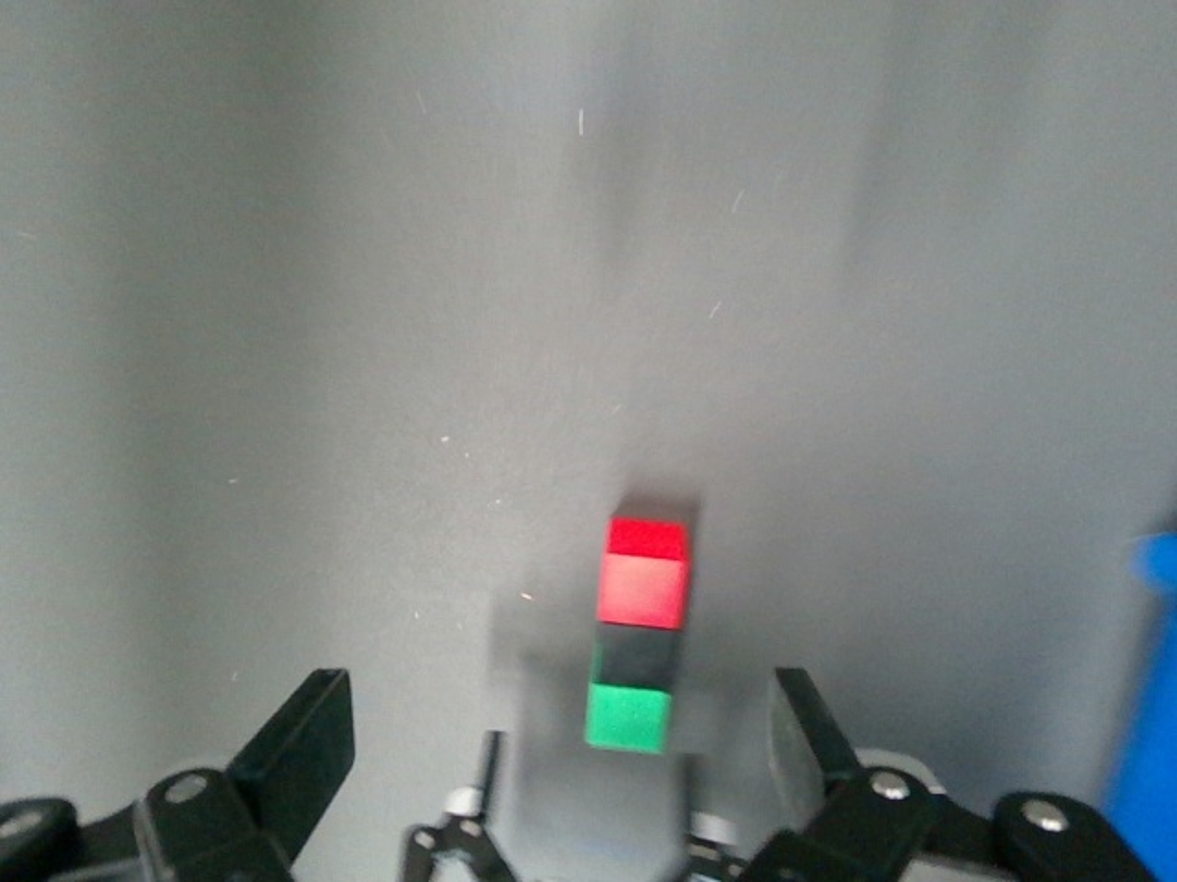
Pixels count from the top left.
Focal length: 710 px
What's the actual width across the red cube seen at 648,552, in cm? Somewhere near 3.5 centimetres.
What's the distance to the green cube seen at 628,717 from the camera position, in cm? Around 32.0 centimetres.
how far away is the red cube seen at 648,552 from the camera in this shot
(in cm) About 30.2 centimetres from the camera.
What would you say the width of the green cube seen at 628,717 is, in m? About 0.036 metres.
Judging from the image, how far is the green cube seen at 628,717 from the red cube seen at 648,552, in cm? It's about 8.0 centimetres.
